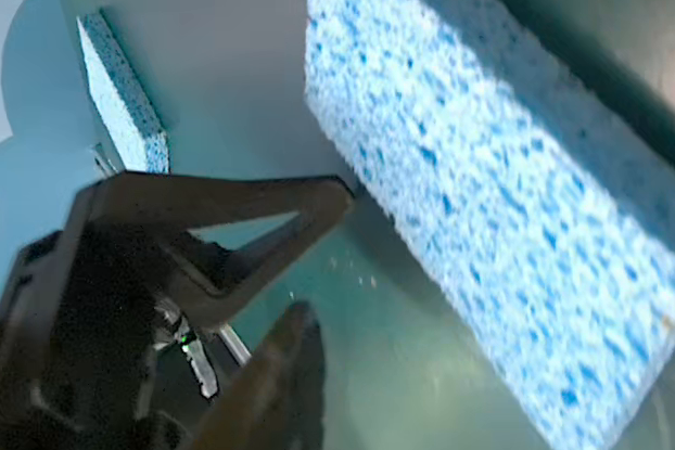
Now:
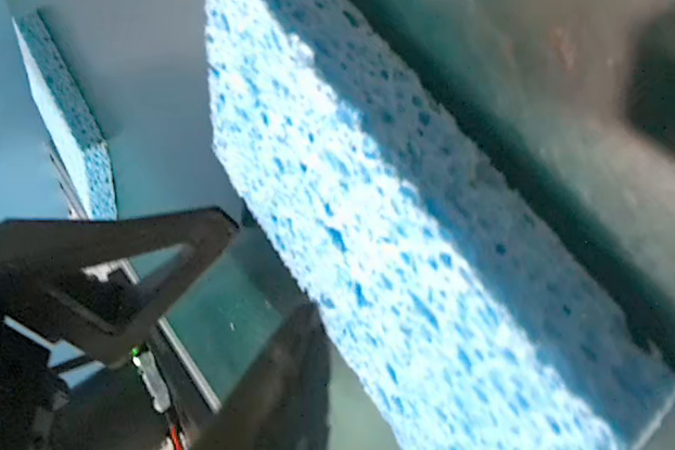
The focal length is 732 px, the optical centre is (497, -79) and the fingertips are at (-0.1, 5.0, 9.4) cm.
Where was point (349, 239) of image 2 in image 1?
[442, 152]
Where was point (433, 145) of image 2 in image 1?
[522, 58]
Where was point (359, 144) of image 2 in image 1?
[459, 58]
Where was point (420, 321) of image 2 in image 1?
[507, 212]
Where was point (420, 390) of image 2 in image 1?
[503, 280]
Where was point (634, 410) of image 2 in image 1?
out of view
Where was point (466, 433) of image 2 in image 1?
[546, 309]
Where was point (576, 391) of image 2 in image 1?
[652, 236]
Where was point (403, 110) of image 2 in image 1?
[494, 31]
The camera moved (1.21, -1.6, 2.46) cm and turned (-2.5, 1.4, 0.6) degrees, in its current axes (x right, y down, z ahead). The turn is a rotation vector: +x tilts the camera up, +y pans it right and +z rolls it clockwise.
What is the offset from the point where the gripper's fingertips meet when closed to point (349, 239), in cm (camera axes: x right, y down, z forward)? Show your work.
Same point in image 1: (442, 152)
Lens distortion: small
Corrected for the turn = (442, 152) rotated by (2.5, -1.4, -0.6) degrees = (427, 118)
Disparity in y = 118 - 239 = -121 px
Pixels from centre = 118 - (-79) = 197 px
Depth = (focal length × move down - pixels from centre × move ahead) / disparity = (732 × (-1.6) - 197 × 2.46) / (-121) = (-1171.2 - 484.62) / (-121) = -1655.82 / (-121) = 13.7 cm
Right of the camera ≈ -2.8 cm
Down from the camera ≈ 5.6 cm
Offset = (right, down, depth) - fingertips = (-2.8, 5.6, 13.7) - (-0.1, 5.0, 9.4) = (-2.7, 0.6, 4.3) cm
Between the fingers? no
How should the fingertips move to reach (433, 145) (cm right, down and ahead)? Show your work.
Same point in image 1: (522, 58)
Lens distortion: small
Corrected for the turn = (522, 58) rotated by (2.5, -1.4, -0.6) degrees = (505, 25)
Disparity in y = 25 - 145 = -120 px
Pixels from centre = 25 - (-79) = 104 px
Depth = (focal length × move down - pixels from centre × move ahead) / disparity = (732 × (-1.6) - 104 × 2.46) / (-120) = (-1171.2 - 255.84) / (-120) = -1427.04 / (-120) = 11.9 cm
Right of the camera ≈ -1.0 cm
Down from the camera ≈ 3.4 cm
Offset = (right, down, depth) - fingertips = (-1.0, 3.4, 11.9) - (-0.1, 5.0, 9.4) = (-0.9, -1.6, 2.5) cm
Between the fingers? no
